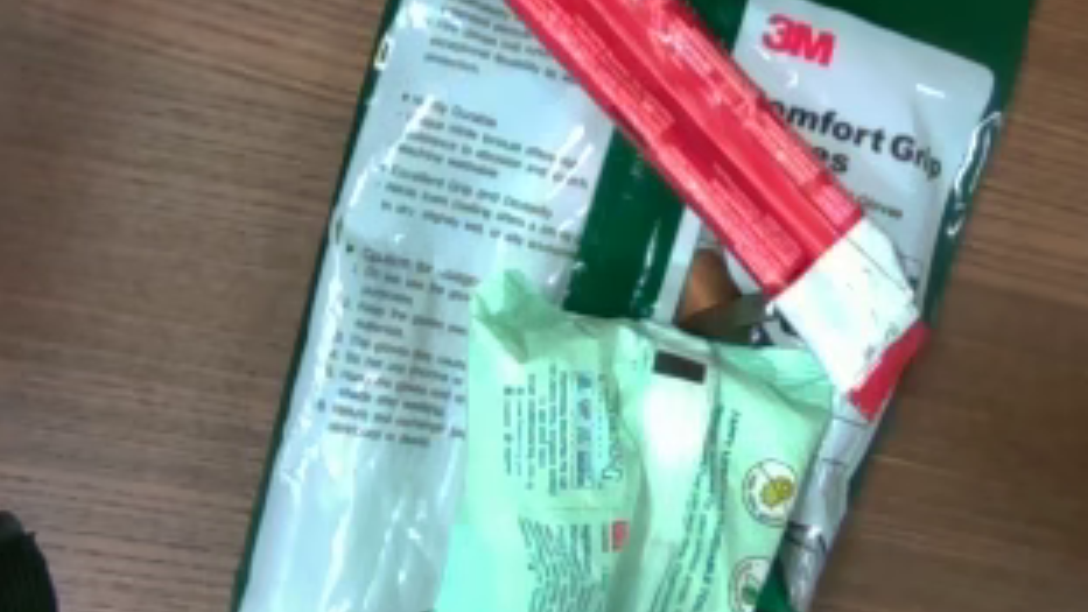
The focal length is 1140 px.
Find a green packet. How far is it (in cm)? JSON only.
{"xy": [641, 424], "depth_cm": 22.1}
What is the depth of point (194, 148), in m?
0.246
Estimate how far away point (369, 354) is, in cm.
23.2
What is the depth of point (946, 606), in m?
0.267
